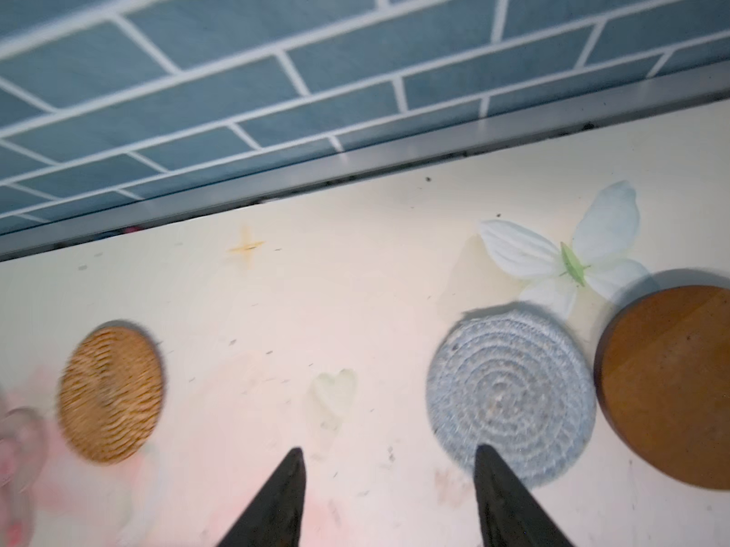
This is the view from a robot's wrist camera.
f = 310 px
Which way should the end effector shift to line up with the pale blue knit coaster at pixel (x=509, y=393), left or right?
My answer: right.

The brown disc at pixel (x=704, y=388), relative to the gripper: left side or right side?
I'd say right.

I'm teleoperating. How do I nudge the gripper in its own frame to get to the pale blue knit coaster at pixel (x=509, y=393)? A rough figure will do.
You'd move 8 cm right, 7 cm down and 9 cm forward.

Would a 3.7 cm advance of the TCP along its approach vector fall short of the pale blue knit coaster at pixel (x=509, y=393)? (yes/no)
yes

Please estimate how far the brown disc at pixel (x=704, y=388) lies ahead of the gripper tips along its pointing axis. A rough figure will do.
8 cm ahead.

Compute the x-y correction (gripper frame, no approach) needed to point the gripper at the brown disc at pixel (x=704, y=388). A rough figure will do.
Aligning the claw with the brown disc at pixel (x=704, y=388) in the tool frame takes 19 cm right and 5 cm down.

